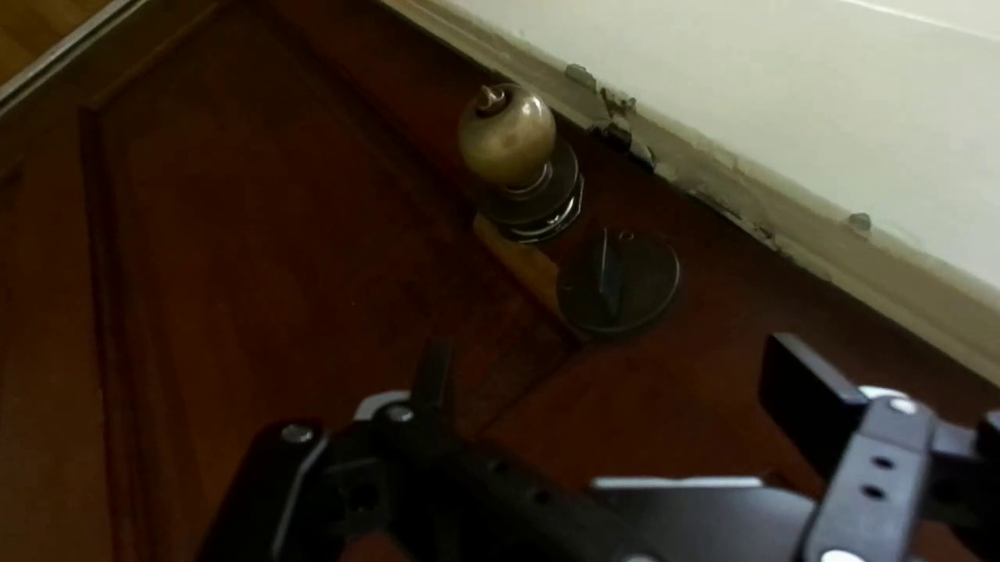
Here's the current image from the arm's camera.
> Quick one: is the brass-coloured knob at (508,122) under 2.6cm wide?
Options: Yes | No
No
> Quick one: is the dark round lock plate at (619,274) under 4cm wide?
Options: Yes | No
No
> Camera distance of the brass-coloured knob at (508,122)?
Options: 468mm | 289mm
289mm
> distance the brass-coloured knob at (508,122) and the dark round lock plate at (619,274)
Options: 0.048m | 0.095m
0.095m
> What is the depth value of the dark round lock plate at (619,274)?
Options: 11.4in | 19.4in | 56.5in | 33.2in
11.4in
